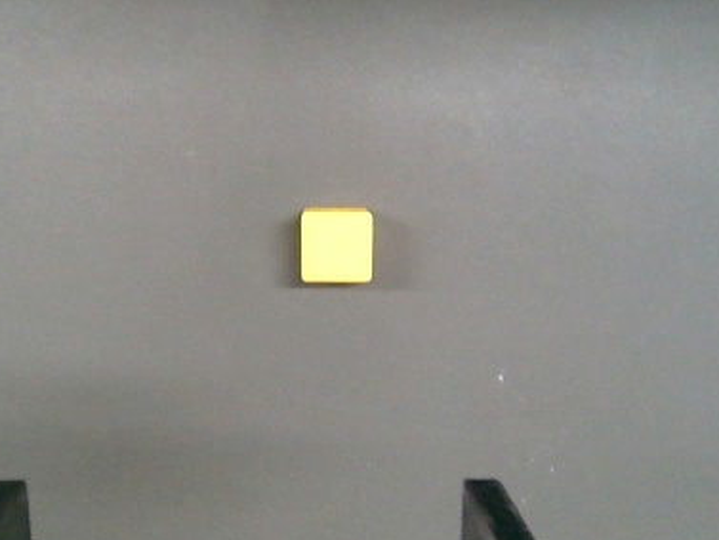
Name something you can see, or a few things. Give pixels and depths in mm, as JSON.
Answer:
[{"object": "yellow block", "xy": [336, 247], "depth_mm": 522}]

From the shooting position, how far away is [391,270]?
0.59 m

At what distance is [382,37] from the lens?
1.851 ft

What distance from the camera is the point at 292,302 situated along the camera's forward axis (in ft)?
1.92

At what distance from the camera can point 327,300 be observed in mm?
586

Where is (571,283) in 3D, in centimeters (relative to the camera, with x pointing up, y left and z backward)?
(-1.0, -16.3, -59.7)

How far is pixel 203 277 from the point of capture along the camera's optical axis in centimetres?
57.8

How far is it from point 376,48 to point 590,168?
0.619 ft

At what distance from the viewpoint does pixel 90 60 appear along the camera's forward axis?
1.810 ft

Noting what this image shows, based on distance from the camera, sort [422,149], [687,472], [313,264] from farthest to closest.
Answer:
[687,472], [422,149], [313,264]

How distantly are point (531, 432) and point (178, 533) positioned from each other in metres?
0.30

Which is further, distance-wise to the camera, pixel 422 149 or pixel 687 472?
pixel 687 472

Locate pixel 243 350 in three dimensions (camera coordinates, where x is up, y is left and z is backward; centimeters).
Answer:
(-6.4, 9.4, -58.7)

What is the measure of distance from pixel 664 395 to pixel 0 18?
0.60 m

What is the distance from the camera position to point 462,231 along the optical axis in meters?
0.59

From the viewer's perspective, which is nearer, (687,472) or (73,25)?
(73,25)

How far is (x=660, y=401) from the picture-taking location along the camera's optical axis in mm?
613

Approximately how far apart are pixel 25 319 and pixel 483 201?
14.82 inches
